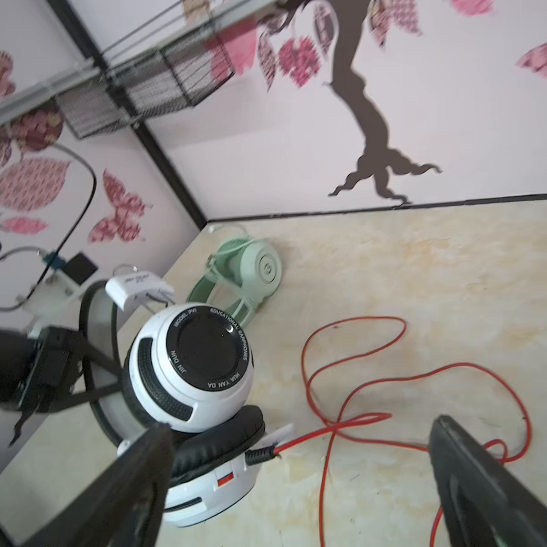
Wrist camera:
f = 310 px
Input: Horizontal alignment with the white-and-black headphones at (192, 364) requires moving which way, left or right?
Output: Left.
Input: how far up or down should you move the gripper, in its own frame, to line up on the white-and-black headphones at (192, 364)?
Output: Down 73 millimetres.
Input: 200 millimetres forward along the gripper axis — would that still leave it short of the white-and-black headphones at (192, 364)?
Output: No.
